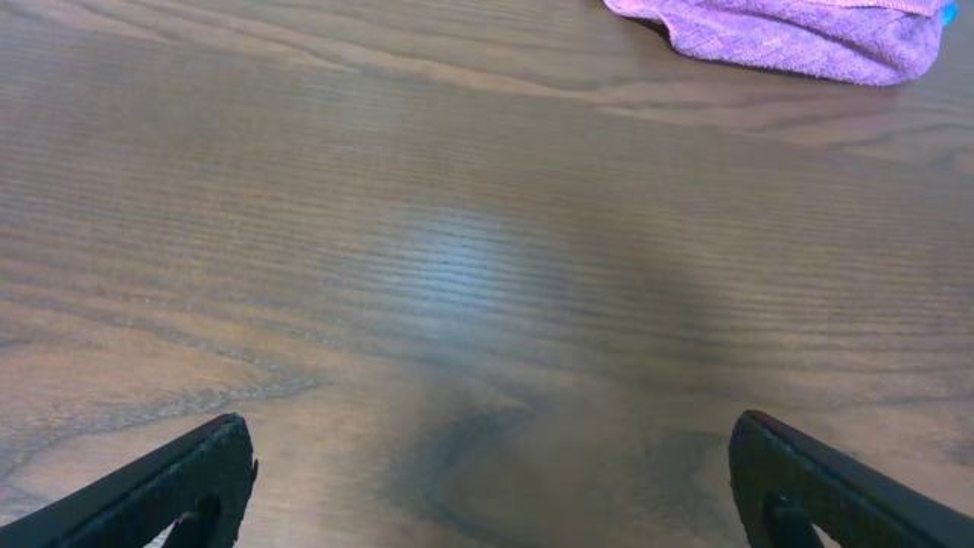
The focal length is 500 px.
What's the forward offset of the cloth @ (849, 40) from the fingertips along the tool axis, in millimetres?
Around 268 mm
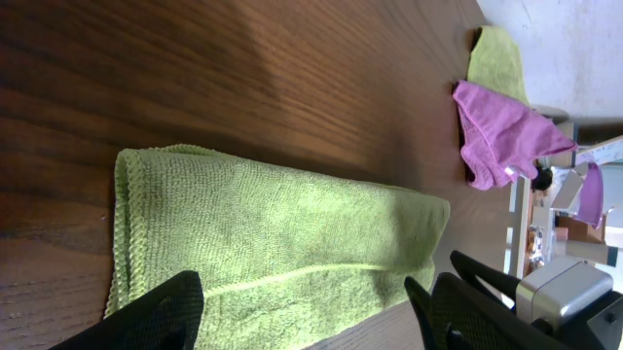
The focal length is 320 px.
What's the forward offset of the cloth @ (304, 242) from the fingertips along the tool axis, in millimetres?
Around 87 mm
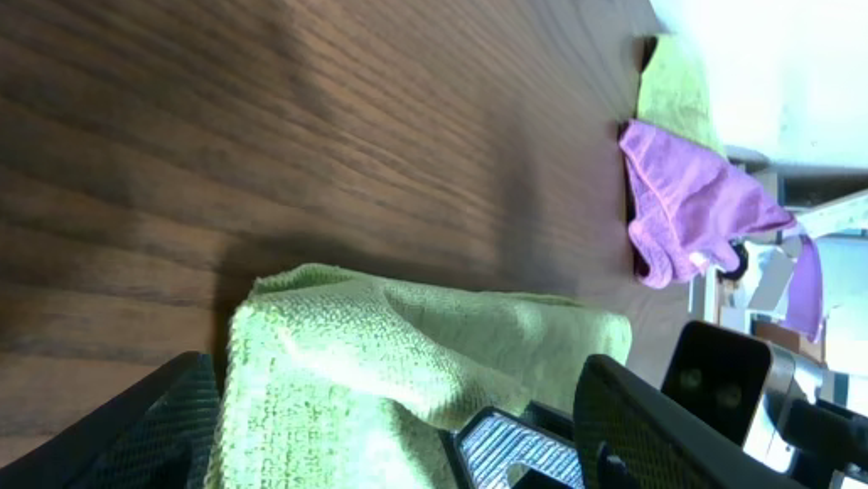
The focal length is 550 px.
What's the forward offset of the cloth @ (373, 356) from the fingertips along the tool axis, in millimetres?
Around 40 mm
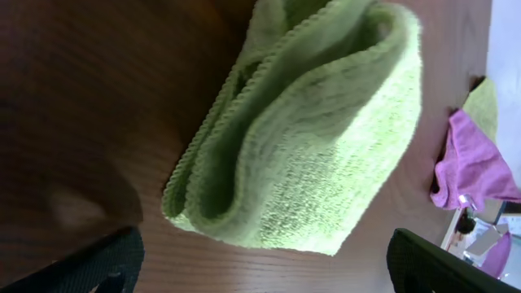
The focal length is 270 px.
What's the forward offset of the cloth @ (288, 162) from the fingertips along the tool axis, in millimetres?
Around 25 mm
